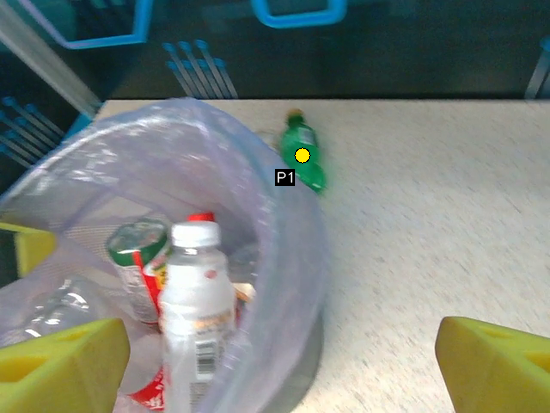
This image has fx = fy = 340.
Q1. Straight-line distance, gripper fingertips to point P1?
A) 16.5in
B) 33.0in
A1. A)

